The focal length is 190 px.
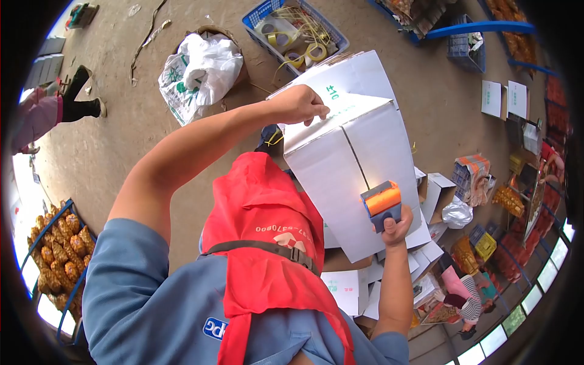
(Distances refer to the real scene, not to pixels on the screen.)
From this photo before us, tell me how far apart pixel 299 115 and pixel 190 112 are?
880mm

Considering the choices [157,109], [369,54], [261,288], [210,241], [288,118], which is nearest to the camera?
[261,288]

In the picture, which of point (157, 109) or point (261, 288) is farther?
point (157, 109)

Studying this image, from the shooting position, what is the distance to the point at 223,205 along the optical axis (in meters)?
0.47

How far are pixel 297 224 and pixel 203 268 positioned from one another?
24.5 centimetres

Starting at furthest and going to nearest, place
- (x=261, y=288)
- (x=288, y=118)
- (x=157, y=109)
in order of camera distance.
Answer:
(x=157, y=109)
(x=288, y=118)
(x=261, y=288)

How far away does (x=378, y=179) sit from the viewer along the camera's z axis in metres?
0.37

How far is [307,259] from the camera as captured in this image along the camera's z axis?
0.36 meters

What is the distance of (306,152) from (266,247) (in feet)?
0.65

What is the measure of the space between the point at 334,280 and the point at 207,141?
1083 mm

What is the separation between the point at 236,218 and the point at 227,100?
1033mm

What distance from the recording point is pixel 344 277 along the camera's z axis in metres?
0.98

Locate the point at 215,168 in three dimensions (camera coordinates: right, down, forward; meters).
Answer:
(-0.613, -0.109, 1.354)

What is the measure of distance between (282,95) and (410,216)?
33.4 cm

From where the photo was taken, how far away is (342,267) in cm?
106.8

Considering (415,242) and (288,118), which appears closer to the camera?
(288,118)

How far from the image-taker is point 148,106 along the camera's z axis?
1.02 metres

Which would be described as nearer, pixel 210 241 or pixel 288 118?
pixel 288 118

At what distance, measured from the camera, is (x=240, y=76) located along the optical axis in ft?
3.44

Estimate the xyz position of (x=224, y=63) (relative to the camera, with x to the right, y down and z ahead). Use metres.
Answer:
(-0.344, -0.583, 0.735)

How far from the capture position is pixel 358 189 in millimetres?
388

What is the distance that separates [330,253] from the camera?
1.10 meters

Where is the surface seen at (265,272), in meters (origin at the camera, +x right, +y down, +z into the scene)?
(-0.038, 0.117, 0.221)
